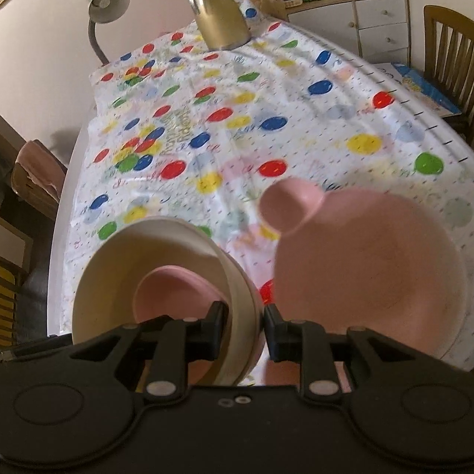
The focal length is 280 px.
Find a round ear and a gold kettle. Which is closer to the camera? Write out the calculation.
Round ear: at (290, 207), depth ≈ 30.0 cm
Gold kettle: at (221, 20), depth ≈ 58.8 cm
Compare the depths: 30.0 < 58.8
Closer: round ear
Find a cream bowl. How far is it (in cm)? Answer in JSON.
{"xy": [146, 236], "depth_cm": 15.0}
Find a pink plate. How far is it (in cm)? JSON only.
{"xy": [371, 273], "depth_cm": 25.8}
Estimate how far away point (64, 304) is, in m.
0.412
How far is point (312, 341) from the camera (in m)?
0.082
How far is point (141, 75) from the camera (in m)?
0.783
